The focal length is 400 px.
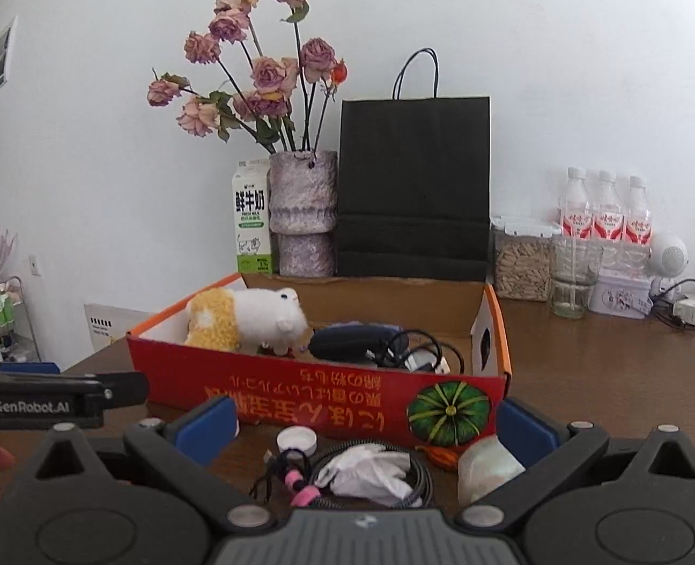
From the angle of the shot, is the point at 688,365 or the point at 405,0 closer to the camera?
the point at 688,365

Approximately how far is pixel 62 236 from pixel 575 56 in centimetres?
154.6

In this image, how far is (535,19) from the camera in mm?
561

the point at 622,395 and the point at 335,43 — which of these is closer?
the point at 622,395

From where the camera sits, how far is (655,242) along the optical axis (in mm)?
555

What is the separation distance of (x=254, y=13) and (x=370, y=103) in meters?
0.404

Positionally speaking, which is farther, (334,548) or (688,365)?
(688,365)

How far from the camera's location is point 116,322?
1.125 meters

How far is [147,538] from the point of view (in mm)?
44

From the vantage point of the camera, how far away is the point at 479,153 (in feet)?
1.855

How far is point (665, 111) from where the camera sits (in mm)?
517

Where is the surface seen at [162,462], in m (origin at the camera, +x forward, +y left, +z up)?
(0.067, 0.037, -0.035)

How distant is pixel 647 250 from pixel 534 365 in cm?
39.1

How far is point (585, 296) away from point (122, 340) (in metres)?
0.684

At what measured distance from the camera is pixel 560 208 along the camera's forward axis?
60.9 centimetres

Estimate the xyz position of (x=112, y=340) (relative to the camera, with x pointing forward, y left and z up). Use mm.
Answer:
(1154, 783, -181)

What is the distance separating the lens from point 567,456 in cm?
6.8
